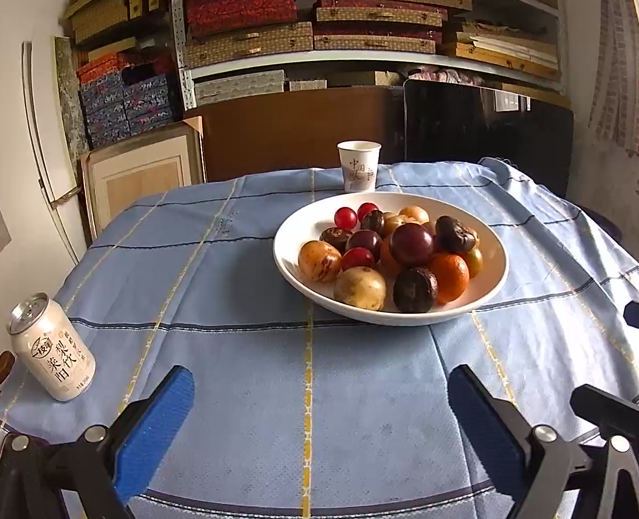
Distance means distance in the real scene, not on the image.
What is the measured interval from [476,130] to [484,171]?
2.399ft

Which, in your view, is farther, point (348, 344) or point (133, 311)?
point (133, 311)

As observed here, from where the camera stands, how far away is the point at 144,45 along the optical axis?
1.170 metres

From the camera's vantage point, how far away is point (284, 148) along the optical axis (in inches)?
49.65

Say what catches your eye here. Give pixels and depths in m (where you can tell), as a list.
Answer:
- paper cup (358, 166): 0.490 m
- can (52, 349)
- white plate (494, 278): 0.268 m

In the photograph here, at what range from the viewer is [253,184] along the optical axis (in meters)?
0.587

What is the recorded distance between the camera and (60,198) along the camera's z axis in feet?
3.439

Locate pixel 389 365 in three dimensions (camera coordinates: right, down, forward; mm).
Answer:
(56, 83, 230)

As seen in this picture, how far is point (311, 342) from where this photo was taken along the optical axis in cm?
25.6

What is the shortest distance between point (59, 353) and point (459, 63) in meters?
1.594

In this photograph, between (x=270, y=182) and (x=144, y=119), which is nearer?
(x=270, y=182)

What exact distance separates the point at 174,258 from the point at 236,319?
0.546ft

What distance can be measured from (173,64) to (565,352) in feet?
5.457

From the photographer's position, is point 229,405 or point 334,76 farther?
point 334,76

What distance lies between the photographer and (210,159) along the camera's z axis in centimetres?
125.0

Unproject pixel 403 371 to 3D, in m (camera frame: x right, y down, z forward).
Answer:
(0.066, 0.086, 0.224)

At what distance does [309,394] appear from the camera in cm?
21.3

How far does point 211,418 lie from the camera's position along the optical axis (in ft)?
0.645
